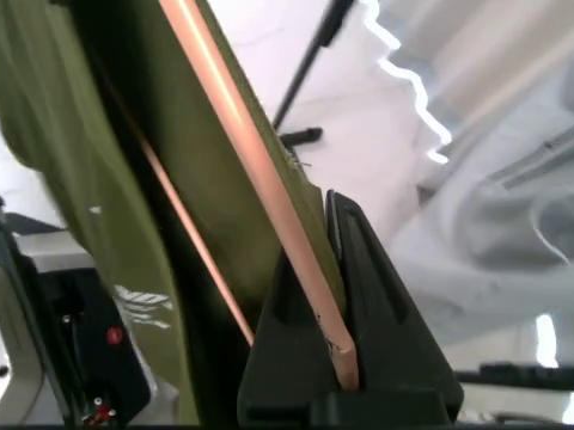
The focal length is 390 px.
* **the spot at (368, 115) or the spot at (41, 343) farther away:** spot at (368, 115)
* **range to the spot at (468, 79) (centimeters):** 131
* **depth at the spot at (559, 145) (centimeters):** 44
* **the spot at (478, 68)/the spot at (365, 60) farther from lens:** spot at (365, 60)
* **estimated 3D distance, the spot at (468, 79) to the spot at (41, 343) (centimeters):** 141
* **depth reading for the spot at (402, 171) (centimeters):** 137
* **the spot at (368, 115) / the spot at (559, 145) distance (centimeters):** 101
* **the spot at (365, 60) → the spot at (478, 68) length (centimeters):** 42
